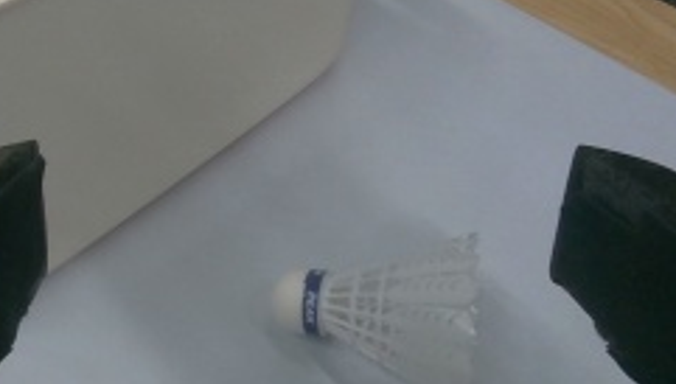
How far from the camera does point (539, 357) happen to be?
0.266 metres

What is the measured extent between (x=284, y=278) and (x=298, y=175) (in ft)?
0.222

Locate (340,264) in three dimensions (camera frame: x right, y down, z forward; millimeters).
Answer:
(0, 32, 277)

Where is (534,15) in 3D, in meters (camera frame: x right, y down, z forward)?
(0.124, -0.115, 0.410)

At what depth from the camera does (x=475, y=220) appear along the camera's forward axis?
297 millimetres

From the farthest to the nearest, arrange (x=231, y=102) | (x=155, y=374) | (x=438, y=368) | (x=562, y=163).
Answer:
(x=562, y=163), (x=231, y=102), (x=155, y=374), (x=438, y=368)

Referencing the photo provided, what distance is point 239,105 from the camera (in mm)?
272

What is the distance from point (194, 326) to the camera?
0.254 metres

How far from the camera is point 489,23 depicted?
370 millimetres

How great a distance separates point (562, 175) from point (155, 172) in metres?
0.194

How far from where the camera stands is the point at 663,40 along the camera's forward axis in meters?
0.406

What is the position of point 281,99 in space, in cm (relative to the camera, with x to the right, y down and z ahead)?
(-2.9, -4.6, 30.3)

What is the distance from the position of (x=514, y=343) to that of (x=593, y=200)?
0.192m

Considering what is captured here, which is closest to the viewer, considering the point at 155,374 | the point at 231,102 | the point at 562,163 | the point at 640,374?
the point at 640,374

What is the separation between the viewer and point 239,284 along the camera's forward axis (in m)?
0.266

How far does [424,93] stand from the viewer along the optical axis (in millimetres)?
335

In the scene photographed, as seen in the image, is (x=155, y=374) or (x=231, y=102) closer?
(x=155, y=374)

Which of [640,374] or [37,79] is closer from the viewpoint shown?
[640,374]

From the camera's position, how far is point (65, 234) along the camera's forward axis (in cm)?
23.5

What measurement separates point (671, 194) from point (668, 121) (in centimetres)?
28.9

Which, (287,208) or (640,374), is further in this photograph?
(287,208)

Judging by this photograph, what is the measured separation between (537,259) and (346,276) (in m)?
0.095
